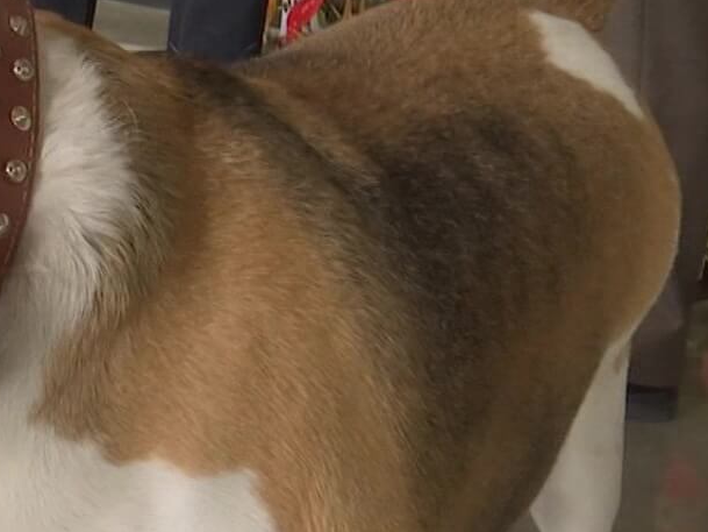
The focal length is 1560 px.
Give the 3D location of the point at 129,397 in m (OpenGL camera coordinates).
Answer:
(-0.13, -0.08, -0.89)

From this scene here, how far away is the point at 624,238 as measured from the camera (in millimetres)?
1339

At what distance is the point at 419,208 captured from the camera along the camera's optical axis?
43.4 inches

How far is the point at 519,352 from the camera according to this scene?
1.18m

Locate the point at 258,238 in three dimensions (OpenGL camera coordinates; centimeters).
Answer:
(-6, 2, -95)

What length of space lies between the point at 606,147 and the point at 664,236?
0.13 metres

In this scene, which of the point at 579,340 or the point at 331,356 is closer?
the point at 331,356

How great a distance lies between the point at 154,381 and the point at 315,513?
127mm

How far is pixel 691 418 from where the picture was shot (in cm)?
230

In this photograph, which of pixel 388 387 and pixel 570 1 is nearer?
pixel 388 387

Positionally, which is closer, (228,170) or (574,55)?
(228,170)

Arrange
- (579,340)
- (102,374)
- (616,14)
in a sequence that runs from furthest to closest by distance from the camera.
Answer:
(616,14) → (579,340) → (102,374)

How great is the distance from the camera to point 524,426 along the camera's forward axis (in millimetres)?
1220

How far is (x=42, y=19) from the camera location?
99 centimetres

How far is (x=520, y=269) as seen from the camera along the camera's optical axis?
3.86ft

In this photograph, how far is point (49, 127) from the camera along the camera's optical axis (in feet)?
2.95

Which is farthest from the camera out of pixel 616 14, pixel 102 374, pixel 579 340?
pixel 616 14

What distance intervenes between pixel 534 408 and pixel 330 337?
321mm

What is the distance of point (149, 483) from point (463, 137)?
16.7 inches

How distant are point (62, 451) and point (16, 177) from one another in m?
0.16

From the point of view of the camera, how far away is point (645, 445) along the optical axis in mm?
2188

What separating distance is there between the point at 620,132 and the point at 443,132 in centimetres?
23

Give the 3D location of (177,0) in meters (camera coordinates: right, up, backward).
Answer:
(-0.28, 0.43, -2.52)
